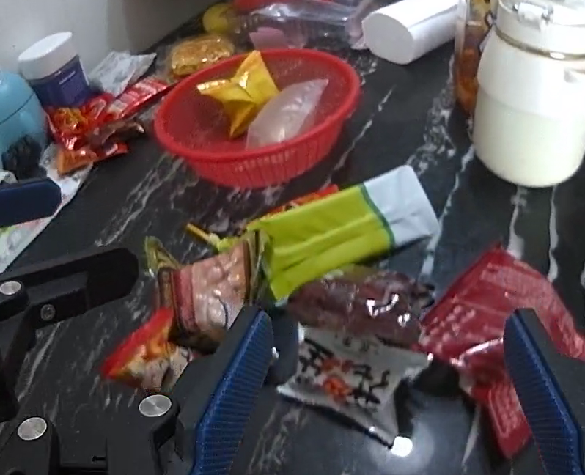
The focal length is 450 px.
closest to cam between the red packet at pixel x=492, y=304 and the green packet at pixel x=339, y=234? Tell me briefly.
The closer one is the red packet.
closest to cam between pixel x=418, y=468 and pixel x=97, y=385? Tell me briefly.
The closer one is pixel x=418, y=468.
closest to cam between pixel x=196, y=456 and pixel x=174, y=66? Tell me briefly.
The closer one is pixel x=196, y=456.
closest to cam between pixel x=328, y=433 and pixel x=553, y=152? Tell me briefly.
The closer one is pixel x=328, y=433.
